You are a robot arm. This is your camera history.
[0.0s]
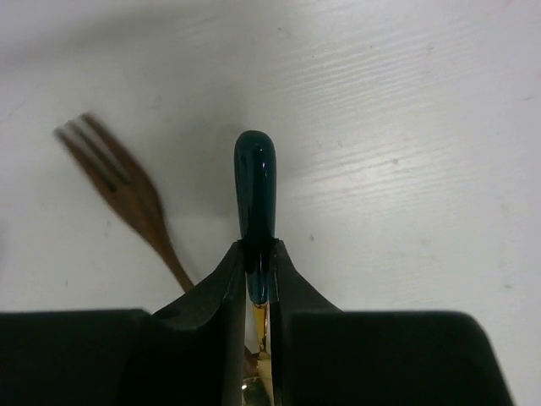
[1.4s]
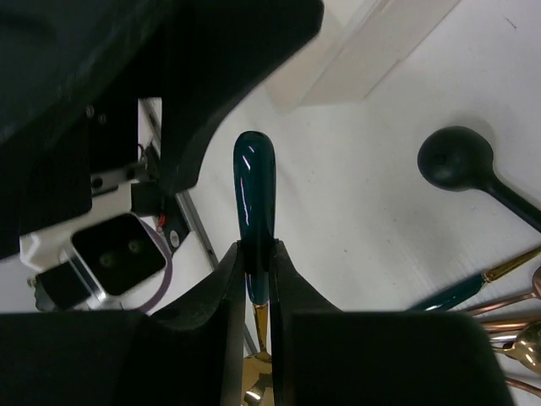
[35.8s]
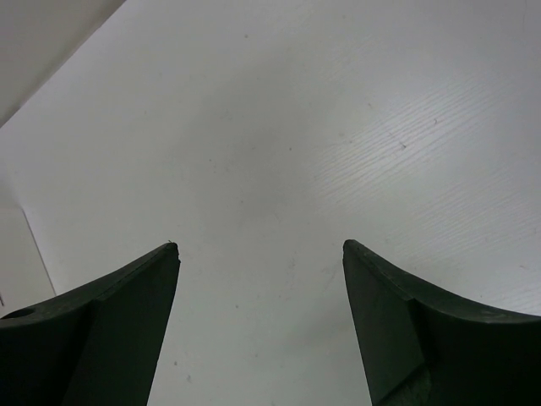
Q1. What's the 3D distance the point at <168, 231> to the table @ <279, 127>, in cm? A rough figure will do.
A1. 20

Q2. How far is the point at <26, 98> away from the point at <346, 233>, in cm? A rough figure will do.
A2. 57

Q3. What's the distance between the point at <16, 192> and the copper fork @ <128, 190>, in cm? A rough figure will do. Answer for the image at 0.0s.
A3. 5

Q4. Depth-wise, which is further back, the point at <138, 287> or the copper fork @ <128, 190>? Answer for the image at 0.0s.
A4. point at <138, 287>

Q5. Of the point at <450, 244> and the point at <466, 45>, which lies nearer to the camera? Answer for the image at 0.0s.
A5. point at <466, 45>

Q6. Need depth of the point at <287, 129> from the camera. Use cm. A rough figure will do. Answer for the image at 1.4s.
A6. 36

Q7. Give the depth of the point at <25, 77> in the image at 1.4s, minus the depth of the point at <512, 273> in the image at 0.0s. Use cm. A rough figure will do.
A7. -12

